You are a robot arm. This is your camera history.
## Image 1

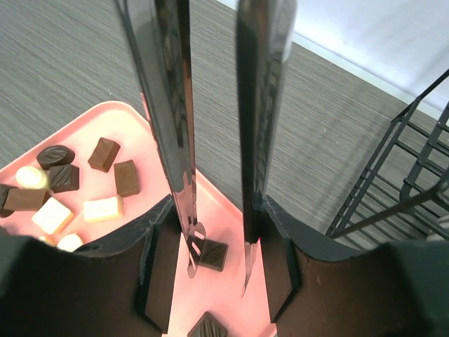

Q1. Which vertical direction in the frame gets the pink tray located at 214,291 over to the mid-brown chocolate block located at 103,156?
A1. Up.

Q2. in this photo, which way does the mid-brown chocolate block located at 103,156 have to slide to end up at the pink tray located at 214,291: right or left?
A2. Right.

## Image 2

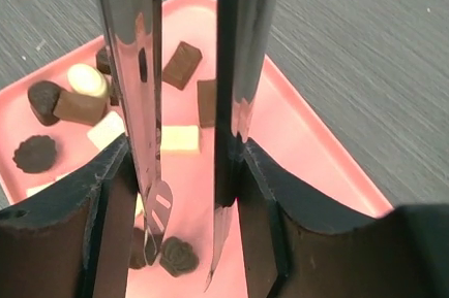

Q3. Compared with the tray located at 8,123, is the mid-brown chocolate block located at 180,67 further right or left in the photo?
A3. Right.

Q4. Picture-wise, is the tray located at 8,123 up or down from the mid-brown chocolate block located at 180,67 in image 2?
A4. Down.

